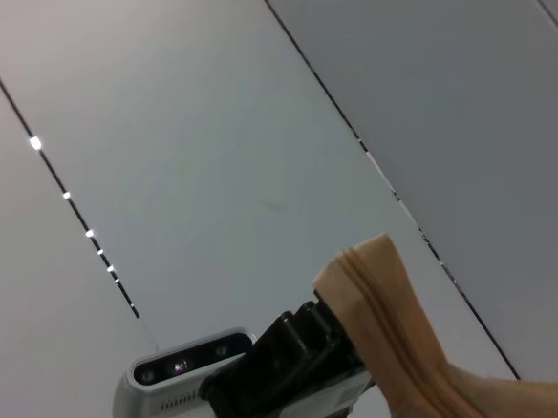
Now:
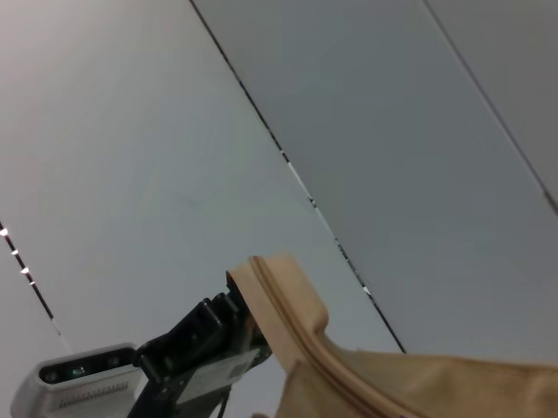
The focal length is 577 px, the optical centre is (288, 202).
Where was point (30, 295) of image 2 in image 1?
[116, 294]
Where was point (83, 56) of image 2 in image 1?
[158, 55]
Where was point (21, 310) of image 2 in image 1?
[109, 310]
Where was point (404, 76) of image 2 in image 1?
[499, 59]
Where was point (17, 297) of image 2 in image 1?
[105, 297]
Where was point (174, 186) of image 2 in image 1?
[251, 183]
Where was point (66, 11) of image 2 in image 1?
[140, 10]
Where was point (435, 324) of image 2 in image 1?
[534, 325]
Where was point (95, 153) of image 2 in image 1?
[173, 152]
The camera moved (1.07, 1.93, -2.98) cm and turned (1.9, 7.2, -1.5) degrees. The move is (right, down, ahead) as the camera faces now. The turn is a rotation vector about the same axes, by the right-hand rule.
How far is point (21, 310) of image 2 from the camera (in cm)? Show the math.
Match in image 1: (109, 310)
Lens distortion: small
With the camera's turn undone = (109, 310) rotated by (-1.9, -7.2, 1.5) degrees = (21, 330)
Shift in y = 330 - 310 = 20 px
Pixels from centre = 330 - 202 = 128 px
Depth = (focal length × move down - pixels from centre × move ahead) / shift = (577 × 1.93 - 128 × (-2.98)) / 20 = (1113.61 - (-381.44)) / 20 = 1495.05 / 20 = 74.8 cm
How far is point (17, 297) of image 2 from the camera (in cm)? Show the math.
Match in image 1: (105, 297)
Lens distortion: small
With the camera's turn undone = (105, 297) rotated by (-1.9, -7.2, 1.5) degrees = (17, 316)
Shift in y = 316 - 297 = 19 px
Pixels from centre = 316 - 202 = 114 px
Depth = (focal length × move down - pixels from centre × move ahead) / shift = (577 × 1.93 - 114 × (-2.98)) / 19 = (1113.61 - (-339.72)) / 19 = 1453.33 / 19 = 76.5 cm
